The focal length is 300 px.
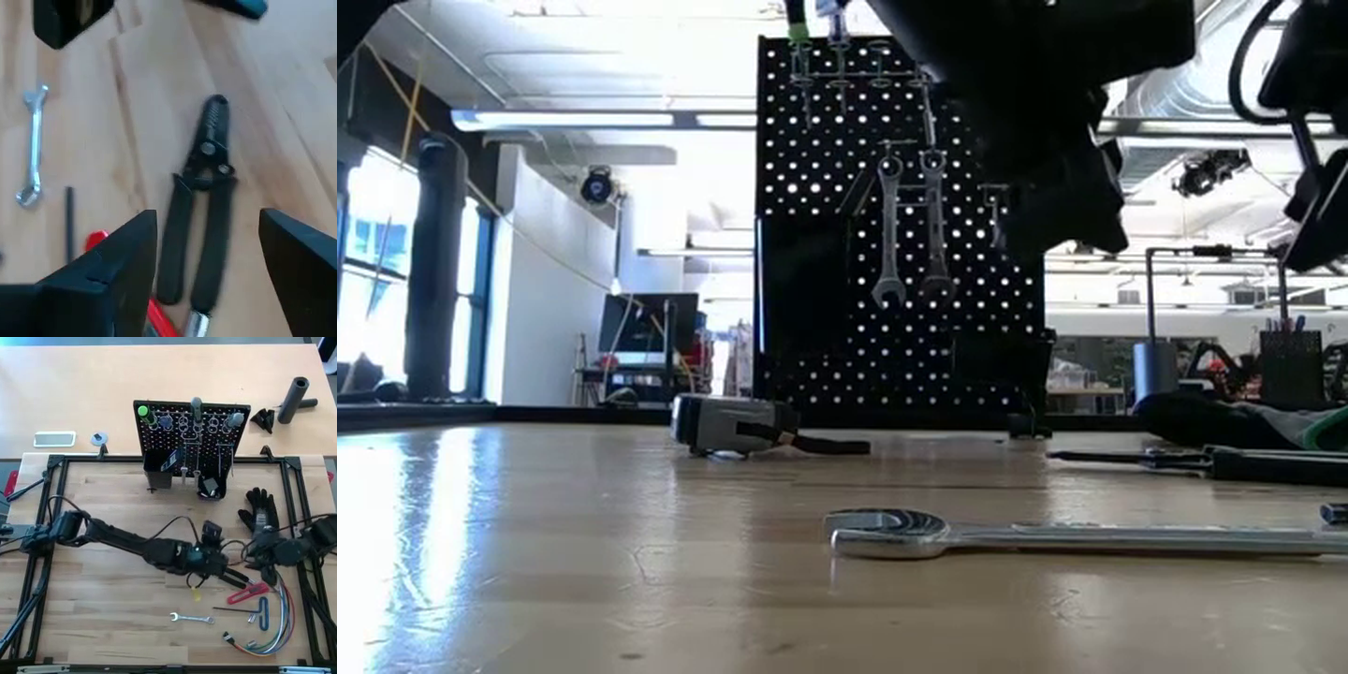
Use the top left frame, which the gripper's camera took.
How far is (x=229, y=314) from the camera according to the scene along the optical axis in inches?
7.69

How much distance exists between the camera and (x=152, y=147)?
26.0 centimetres

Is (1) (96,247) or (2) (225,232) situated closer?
(1) (96,247)

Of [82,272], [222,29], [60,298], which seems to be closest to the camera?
[60,298]

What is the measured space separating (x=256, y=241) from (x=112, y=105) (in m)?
0.180

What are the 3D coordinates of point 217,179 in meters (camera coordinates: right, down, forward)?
(0.036, 0.009, 0.222)

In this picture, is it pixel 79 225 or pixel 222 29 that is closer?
pixel 79 225

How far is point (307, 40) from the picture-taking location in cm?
24.8

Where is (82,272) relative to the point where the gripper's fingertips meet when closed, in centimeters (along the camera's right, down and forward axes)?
(-3.3, 0.3, -4.5)

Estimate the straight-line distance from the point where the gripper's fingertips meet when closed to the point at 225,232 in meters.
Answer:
0.103

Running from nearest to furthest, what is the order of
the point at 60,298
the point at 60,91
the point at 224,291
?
1. the point at 60,298
2. the point at 224,291
3. the point at 60,91

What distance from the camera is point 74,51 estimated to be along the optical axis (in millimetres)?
336

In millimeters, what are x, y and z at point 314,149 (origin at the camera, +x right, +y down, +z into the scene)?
(107, -14, 215)

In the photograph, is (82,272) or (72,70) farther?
(72,70)

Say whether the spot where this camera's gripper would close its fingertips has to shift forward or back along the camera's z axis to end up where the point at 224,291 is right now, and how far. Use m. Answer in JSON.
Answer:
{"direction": "forward", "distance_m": 0.093}

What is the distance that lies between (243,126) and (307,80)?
2.45 inches

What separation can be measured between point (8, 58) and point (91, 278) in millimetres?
387

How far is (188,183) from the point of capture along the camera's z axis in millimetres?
229

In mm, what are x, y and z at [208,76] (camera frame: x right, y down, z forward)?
(36, -82, 267)

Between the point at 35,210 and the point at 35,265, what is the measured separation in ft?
0.156

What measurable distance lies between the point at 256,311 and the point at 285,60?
0.195 metres

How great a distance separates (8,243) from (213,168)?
0.192m

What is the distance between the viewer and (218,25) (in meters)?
0.284

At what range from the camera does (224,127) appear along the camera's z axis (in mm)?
238

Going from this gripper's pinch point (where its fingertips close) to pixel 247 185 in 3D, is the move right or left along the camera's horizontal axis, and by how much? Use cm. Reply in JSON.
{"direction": "right", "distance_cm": 4.3}

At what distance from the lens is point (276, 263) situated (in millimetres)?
90

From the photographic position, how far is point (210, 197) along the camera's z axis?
0.720ft
